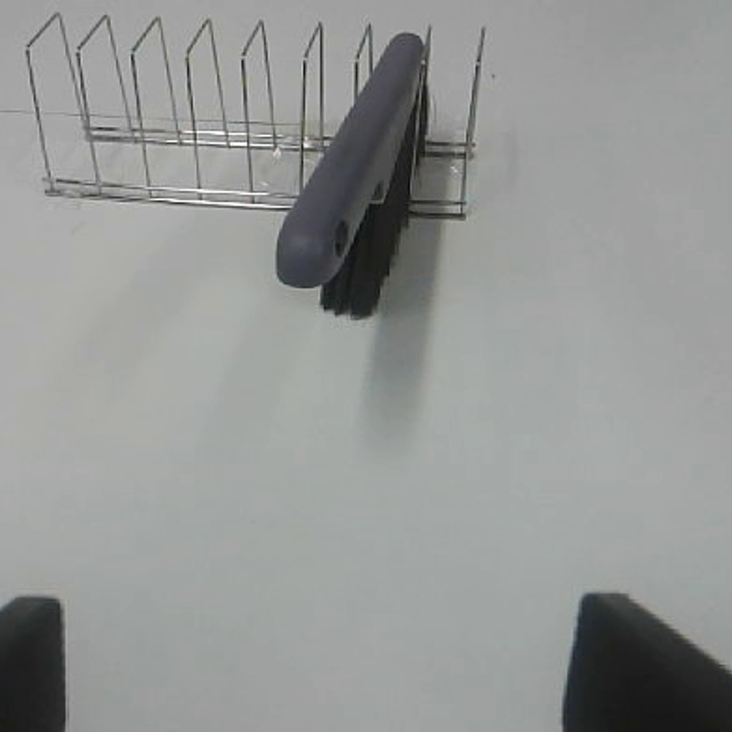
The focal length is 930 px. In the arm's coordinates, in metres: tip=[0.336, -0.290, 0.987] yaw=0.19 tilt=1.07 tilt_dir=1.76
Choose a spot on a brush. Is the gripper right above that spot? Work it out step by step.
Brush: at (352, 169)
Spot straight below the gripper: below the picture
Offset right in the picture ≈ 0.025 m
Offset up in the picture ≈ 0.336 m
Picture right, in the arm's axes = (cos(yaw), sin(yaw)) = (cos(0.19), sin(0.19)) = (0.982, 0.189)
Picture up, in the arm's axes = (-sin(yaw), cos(yaw)) = (-0.189, 0.982)
Move = offset right * picture right + offset up * picture up = 0.025 * (0.982, 0.189) + 0.336 * (-0.189, 0.982) = (-0.039, 0.335) m
Goal = tip + move = (0.336, -0.290) + (-0.039, 0.335) = (0.297, 0.045) m
Length of the move = sqrt((-0.039)^2 + 0.335^2) = 0.337 m
Lined up (within 0.02 m)? 0.337 >= 0.02, so no
